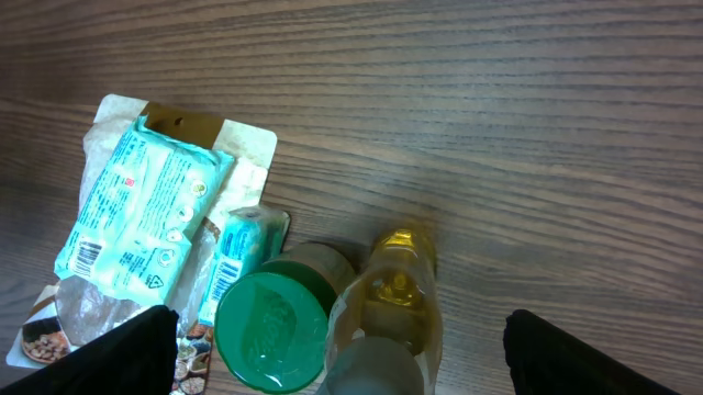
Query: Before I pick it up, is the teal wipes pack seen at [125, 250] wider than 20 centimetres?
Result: Nope.
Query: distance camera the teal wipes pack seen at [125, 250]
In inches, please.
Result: 9.6 inches.
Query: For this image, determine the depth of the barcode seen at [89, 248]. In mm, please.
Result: 238 millimetres.
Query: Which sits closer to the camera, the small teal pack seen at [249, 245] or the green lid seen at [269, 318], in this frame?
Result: The green lid.
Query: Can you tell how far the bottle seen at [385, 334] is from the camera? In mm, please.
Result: 111 millimetres.
